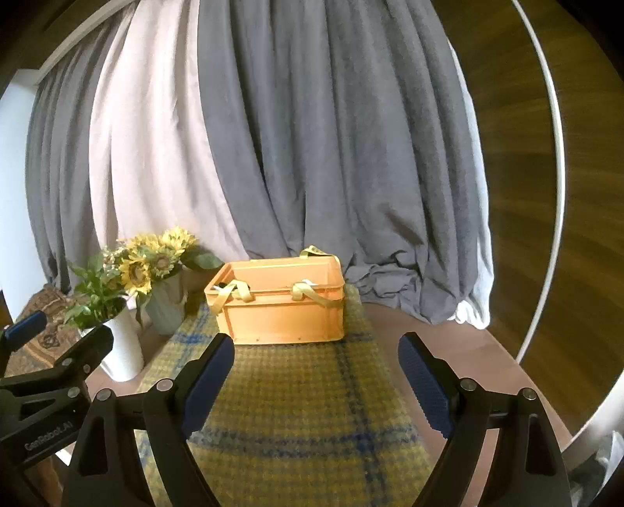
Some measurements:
### Give me the range from the camera to the round table at column 480, row 374. Use centimeters. Leave out the unit.
36.2

### Who's farther from the camera here, point column 411, row 118 or point column 397, row 231?
point column 397, row 231

### Could you figure out which of point column 408, row 89 and point column 167, row 142 is farther away?
point column 167, row 142

